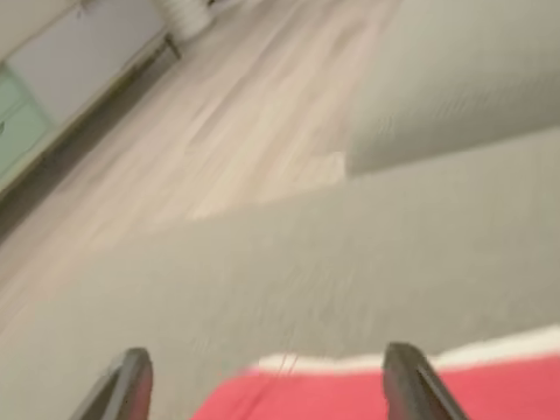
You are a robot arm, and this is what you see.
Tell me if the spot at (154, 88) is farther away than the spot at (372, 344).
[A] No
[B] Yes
B
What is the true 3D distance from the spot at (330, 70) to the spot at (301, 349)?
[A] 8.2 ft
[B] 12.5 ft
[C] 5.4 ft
C
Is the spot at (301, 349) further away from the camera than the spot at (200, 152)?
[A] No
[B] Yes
A
